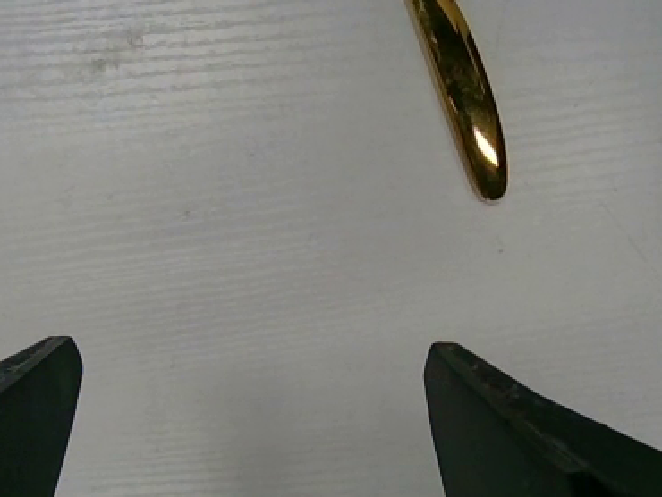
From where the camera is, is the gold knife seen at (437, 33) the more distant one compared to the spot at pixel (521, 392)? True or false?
true
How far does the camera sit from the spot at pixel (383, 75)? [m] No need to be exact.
approximately 0.25 m
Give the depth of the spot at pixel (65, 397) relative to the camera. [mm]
approximately 139 mm
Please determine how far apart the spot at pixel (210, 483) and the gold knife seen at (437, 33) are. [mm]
approximately 179 mm
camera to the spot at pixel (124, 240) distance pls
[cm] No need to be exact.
approximately 24 cm
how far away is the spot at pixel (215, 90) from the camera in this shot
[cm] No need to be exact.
approximately 24 cm
